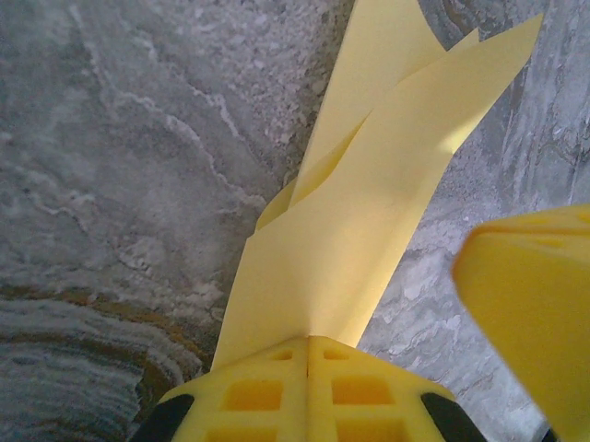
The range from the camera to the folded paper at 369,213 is 9.2cm.
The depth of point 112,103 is 5.3cm.
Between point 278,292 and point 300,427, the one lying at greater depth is point 278,292.
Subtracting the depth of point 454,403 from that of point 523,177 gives 10.7cm.
